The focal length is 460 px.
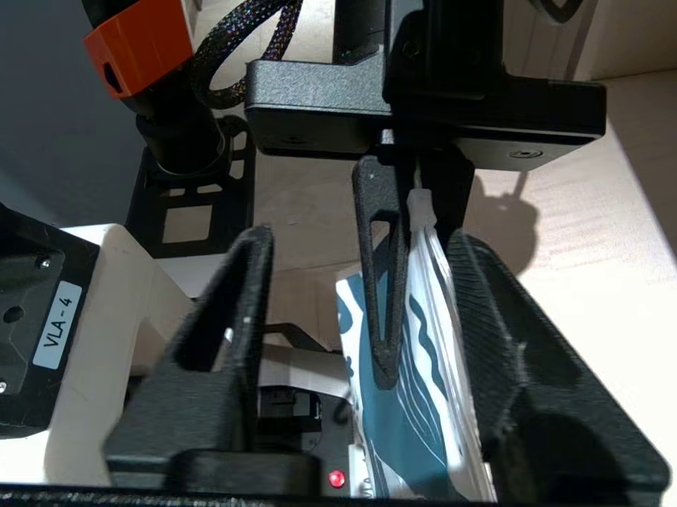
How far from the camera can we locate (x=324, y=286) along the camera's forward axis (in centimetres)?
121.1

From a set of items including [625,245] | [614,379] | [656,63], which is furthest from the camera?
[656,63]

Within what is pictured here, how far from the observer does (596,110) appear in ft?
0.45

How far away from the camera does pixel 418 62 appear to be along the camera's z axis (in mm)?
125

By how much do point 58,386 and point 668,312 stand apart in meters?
0.35

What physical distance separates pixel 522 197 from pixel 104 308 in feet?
1.00

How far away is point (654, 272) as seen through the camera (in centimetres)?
31.1

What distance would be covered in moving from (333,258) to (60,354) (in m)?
1.07

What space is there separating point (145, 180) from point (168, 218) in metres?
0.07

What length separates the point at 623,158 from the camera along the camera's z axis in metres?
0.36

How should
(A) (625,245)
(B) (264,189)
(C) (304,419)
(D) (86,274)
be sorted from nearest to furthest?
(D) (86,274)
(A) (625,245)
(C) (304,419)
(B) (264,189)

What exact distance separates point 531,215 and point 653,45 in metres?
0.19

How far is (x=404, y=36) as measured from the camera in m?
0.12

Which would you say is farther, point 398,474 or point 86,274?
point 86,274

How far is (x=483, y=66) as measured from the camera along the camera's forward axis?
0.13 m

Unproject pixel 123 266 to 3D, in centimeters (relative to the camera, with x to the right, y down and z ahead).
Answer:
(-12.0, 0.7, 24.8)

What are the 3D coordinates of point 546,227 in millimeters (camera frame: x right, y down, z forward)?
(155, -19, 343)

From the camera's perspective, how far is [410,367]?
13.9 cm

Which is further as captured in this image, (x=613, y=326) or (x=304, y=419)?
(x=304, y=419)

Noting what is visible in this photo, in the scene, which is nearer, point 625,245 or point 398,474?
point 398,474

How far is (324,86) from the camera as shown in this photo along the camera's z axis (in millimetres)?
131

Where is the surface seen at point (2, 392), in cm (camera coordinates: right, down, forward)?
(-13.8, 5.7, 18.0)

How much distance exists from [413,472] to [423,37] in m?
0.13
